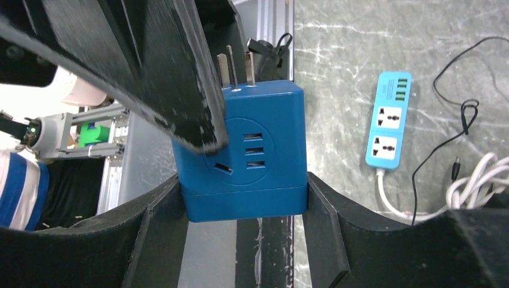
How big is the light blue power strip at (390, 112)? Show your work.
Physical size ≈ 16.0 cm
Opposite edges: (381, 167), (397, 72)
Apparent size = √((397 − 381)² + (167 − 72)²) = 96 px
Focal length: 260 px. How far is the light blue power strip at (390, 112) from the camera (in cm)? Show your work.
Depth = focal length × physical size ÷ apparent size = 260 × 16.0 ÷ 96 = 43.3 cm
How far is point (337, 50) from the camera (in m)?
0.512
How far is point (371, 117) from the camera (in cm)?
45.5
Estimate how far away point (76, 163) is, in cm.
86.7
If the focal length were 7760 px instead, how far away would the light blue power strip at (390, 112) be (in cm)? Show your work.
Depth = focal length × physical size ÷ apparent size = 7760 × 16.0 ÷ 96 = 1293.3 cm
